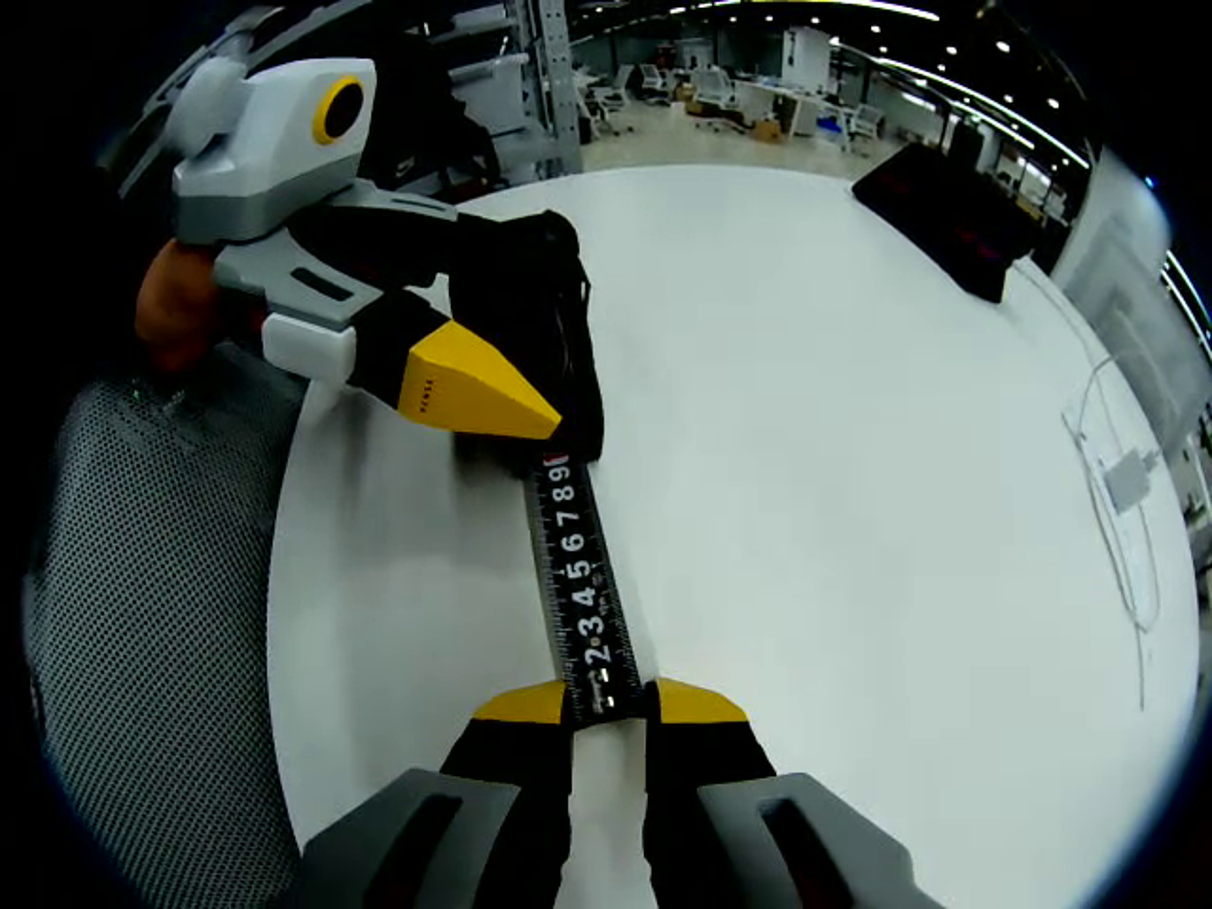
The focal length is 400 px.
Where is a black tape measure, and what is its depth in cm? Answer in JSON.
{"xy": [578, 586], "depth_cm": 11.5}
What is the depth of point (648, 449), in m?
0.166
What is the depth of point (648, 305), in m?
0.209
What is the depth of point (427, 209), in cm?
15.0
